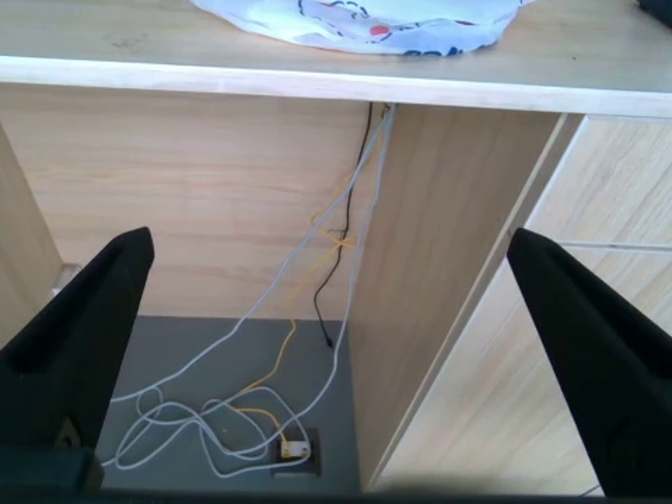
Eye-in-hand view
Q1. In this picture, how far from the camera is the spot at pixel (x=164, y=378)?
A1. ~1144mm

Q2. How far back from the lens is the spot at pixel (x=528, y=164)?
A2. ~417mm

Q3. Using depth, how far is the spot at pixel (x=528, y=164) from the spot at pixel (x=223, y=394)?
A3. ~943mm

